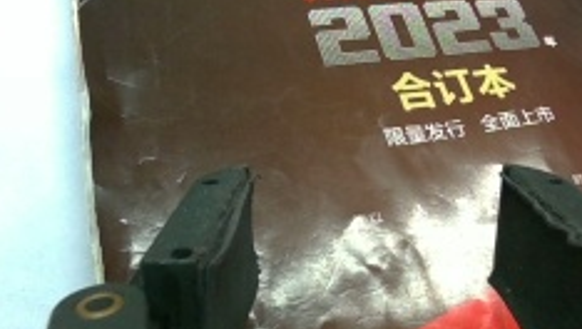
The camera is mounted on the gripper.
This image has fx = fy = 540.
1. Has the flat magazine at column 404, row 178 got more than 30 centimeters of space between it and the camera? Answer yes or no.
No.
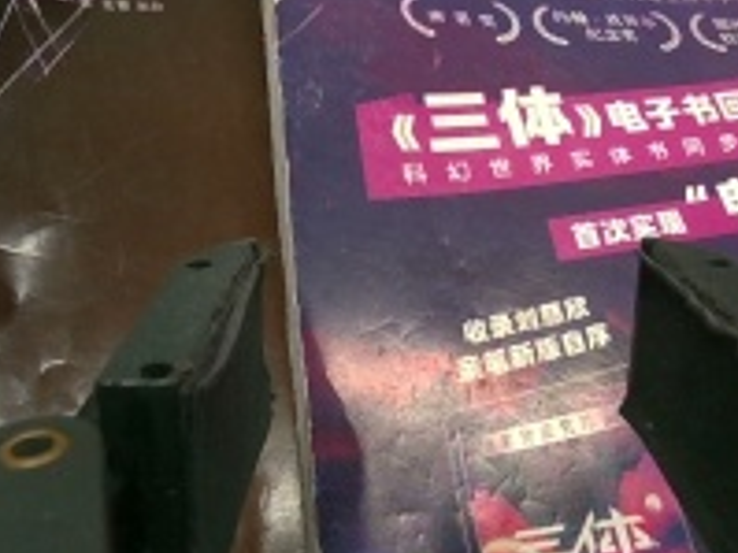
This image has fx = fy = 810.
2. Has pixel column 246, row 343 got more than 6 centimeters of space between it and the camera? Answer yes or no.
Yes.
